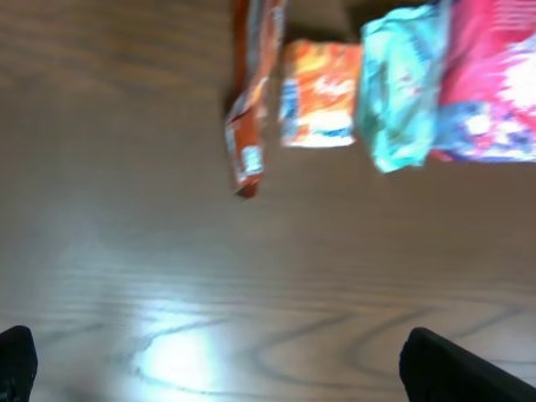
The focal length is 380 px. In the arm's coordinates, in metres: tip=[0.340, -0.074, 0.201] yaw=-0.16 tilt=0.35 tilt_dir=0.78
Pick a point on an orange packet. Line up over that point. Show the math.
Orange packet: at (323, 64)
Going straight down, the gripper lands at: (159, 208)
Gap right in the image ≈ 0.113 m
Gap up in the image ≈ 0.106 m
Image right, in the arm's axes = (cos(yaw), sin(yaw)) = (cos(-0.16), sin(-0.16)) = (0.987, -0.159)
Image up, in the arm's axes = (-sin(yaw), cos(yaw)) = (0.159, 0.987)
Move = gap right × image right + gap up × image up = 0.113 × (0.987, -0.159) + 0.106 × (0.159, 0.987) = (0.128, 0.087) m
Target = tip + move = (0.340, -0.074) + (0.128, 0.087) = (0.468, 0.013) m
Length of the move = √(0.128² + 0.087²) = 0.155 m
Lined up already (within 0.02 m)? 0.155 ≥ 0.02, so no
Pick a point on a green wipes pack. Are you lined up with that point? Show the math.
Green wipes pack: at (407, 35)
Going straight down, the gripper lands at: (159, 208)
Gap right in the image ≈ 0.167 m
Gap up in the image ≈ 0.125 m
Image right, in the arm's axes = (cos(yaw), sin(yaw)) = (cos(-0.16), sin(-0.16)) = (0.987, -0.159)
Image up, in the arm's axes = (-sin(yaw), cos(yaw)) = (0.159, 0.987)
Move = gap right × image right + gap up × image up = 0.167 × (0.987, -0.159) + 0.125 × (0.159, 0.987) = (0.185, 0.097) m
Target = tip + move = (0.340, -0.074) + (0.185, 0.097) = (0.525, 0.023) m
Length of the move = √(0.185² + 0.097²) = 0.209 m
Lined up (within 0.02 m)? 0.209 ≥ 0.02, so no
